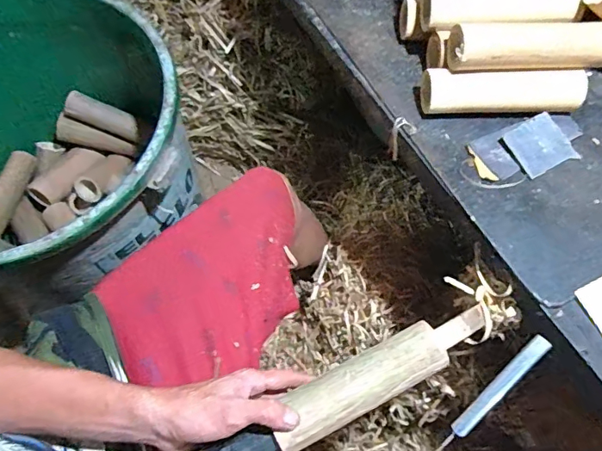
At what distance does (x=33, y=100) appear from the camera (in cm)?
91.3

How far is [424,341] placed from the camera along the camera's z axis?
0.46 m

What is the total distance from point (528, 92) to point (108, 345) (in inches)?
21.20

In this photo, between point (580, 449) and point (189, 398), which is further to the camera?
point (580, 449)

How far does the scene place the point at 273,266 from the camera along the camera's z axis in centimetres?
59.6

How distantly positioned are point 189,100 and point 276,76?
0.21 metres

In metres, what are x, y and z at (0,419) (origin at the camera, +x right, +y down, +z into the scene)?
(-0.245, 0.159, 0.406)

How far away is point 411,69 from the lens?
23.60 inches

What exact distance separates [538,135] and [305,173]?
60.4 cm

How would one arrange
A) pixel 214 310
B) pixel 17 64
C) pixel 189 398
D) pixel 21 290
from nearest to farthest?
pixel 189 398 → pixel 214 310 → pixel 21 290 → pixel 17 64

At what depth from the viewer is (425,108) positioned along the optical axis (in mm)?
552

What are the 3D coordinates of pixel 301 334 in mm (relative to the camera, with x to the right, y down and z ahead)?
(2, 214, 948)

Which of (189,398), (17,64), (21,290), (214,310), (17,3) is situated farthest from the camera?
(17,64)

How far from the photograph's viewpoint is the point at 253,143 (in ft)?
3.51

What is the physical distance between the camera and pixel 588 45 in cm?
50.9

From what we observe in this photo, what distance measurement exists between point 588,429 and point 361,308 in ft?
1.38

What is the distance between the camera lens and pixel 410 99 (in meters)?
0.57

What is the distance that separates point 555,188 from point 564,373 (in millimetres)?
356

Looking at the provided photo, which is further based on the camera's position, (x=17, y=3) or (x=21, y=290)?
(x=17, y=3)

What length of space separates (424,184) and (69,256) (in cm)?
68.4

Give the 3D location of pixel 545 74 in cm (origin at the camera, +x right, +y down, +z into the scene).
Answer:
(27.6, -17.0, 52.9)

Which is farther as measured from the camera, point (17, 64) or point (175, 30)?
point (175, 30)

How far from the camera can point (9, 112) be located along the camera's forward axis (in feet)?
2.98
